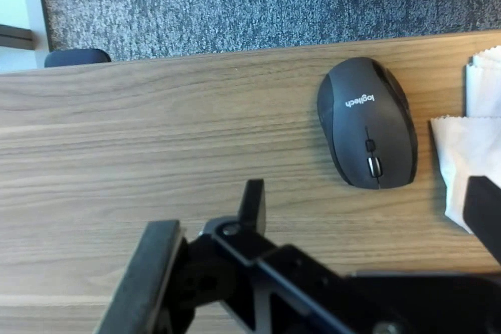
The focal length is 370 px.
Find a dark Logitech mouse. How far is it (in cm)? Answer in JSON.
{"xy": [363, 109], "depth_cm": 25.9}
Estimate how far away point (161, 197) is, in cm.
33.9
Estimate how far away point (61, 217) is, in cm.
35.8
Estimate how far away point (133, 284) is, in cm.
9.1
